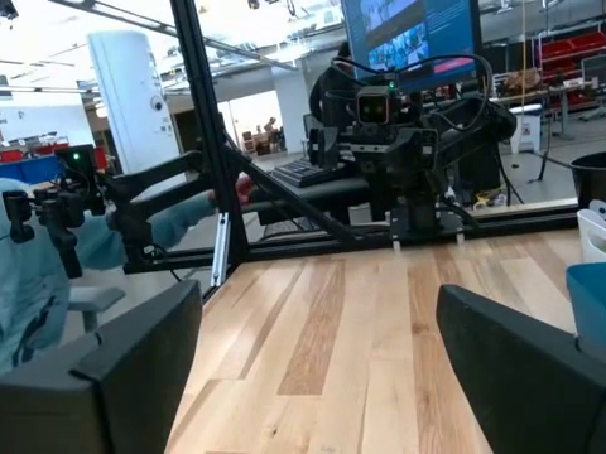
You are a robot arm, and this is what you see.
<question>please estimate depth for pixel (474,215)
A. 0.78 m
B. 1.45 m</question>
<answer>A.</answer>
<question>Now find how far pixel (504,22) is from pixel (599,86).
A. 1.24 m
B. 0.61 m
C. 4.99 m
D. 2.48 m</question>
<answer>A.</answer>
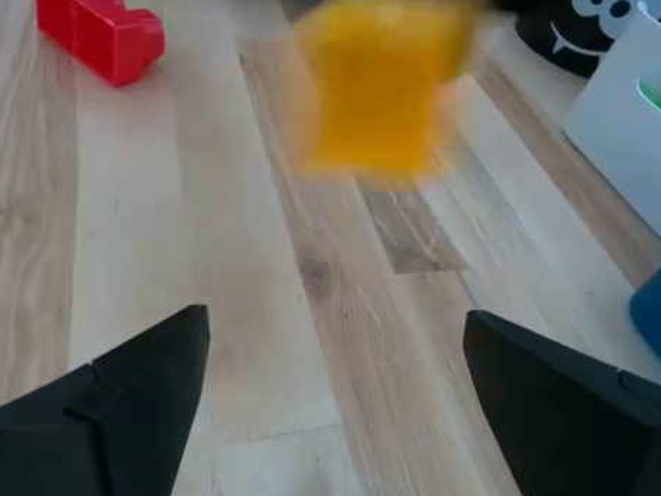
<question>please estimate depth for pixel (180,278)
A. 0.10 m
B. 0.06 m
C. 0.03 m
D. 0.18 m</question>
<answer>D.</answer>
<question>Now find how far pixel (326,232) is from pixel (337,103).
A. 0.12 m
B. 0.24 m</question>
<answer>A.</answer>
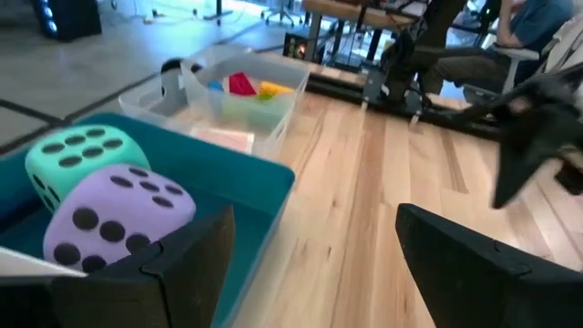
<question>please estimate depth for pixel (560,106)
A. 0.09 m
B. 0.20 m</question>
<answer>B.</answer>
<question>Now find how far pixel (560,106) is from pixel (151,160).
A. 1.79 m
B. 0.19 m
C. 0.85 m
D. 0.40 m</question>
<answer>D.</answer>
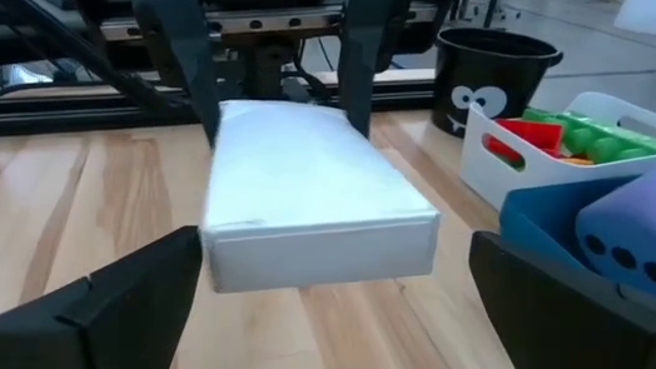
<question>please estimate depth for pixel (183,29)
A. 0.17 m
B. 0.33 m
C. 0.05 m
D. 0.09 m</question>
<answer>A.</answer>
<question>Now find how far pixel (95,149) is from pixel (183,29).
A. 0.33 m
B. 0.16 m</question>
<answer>A.</answer>
